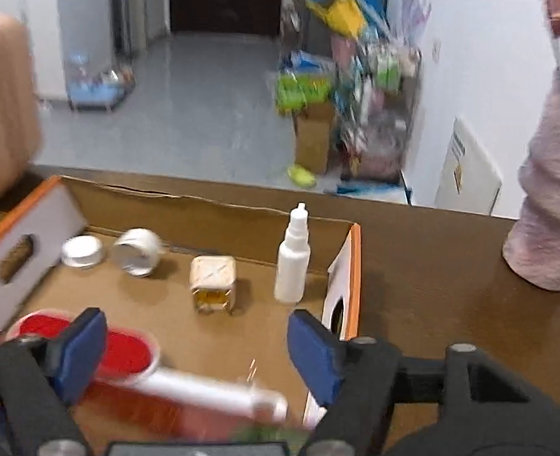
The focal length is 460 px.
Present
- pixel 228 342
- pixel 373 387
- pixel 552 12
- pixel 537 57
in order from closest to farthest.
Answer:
pixel 373 387, pixel 552 12, pixel 228 342, pixel 537 57

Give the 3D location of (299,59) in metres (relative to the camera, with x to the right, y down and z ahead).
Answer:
(0.149, -1.057, 2.775)

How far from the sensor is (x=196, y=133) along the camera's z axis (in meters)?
2.495

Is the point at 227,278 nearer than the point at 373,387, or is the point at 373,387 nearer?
the point at 373,387

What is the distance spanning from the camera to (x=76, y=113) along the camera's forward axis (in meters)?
2.633

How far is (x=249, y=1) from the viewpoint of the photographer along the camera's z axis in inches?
164.45

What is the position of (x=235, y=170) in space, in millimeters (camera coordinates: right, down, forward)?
(-214, -275, 2189)

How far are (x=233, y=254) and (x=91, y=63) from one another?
2.951 meters

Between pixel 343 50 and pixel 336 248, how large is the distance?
222.8 centimetres

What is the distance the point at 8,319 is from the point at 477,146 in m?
1.205

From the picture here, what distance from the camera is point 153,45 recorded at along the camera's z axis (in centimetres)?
398.1

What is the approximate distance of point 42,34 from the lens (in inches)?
92.43

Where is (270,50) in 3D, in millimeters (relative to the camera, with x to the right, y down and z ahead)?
(-49, -1627, 4030)

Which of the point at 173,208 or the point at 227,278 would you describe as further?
the point at 173,208

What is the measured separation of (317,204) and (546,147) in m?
0.295

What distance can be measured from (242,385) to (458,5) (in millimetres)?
1507

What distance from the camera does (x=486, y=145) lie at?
1.162 meters

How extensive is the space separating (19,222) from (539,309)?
565 millimetres

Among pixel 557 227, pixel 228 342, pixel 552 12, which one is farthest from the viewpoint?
pixel 557 227

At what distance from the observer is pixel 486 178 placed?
1.129 m

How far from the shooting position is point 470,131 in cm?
128.1

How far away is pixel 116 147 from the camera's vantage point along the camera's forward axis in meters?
2.298

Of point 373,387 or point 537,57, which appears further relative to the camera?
point 537,57
